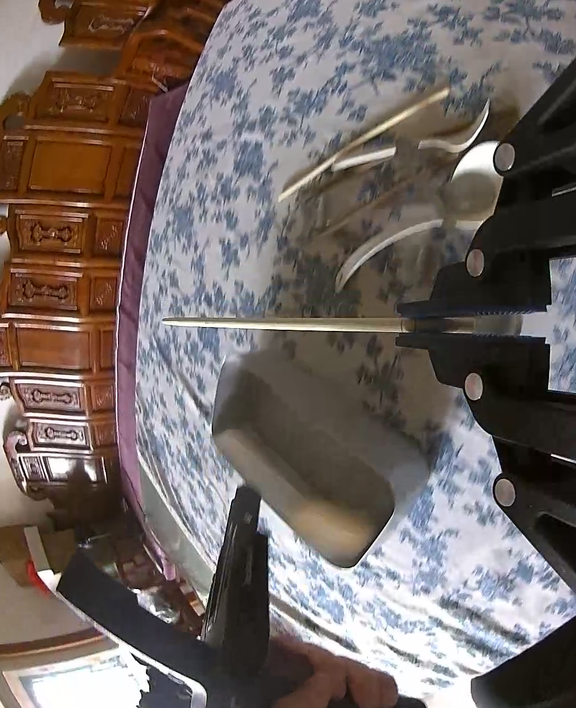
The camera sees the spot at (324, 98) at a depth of 26.4 centimetres.
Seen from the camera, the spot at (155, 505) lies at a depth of 80.3 centimetres.
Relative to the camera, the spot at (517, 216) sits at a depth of 5.6 centimetres.
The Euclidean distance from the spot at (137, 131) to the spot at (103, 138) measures 12.7 centimetres.
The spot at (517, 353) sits 6.6 centimetres from the camera.
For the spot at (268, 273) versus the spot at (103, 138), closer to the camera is the spot at (268, 273).
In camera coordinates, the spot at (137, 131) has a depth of 92.5 centimetres.
